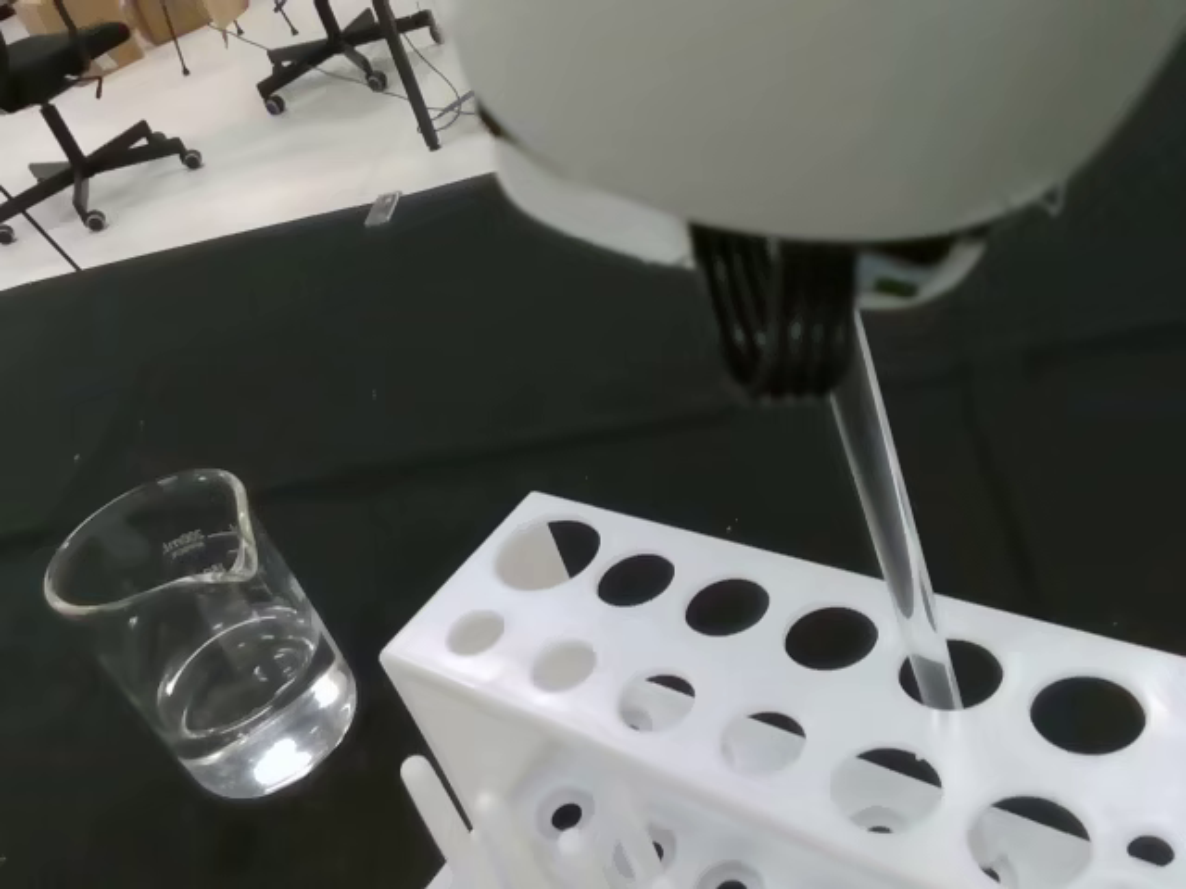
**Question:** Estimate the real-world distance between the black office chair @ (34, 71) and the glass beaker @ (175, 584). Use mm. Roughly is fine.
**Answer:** 3406 millimeters

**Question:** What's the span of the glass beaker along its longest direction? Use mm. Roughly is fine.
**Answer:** 115 millimeters

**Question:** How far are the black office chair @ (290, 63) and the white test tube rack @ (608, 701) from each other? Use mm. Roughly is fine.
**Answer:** 3908 millimeters

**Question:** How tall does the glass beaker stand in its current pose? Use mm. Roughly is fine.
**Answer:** 99 millimeters

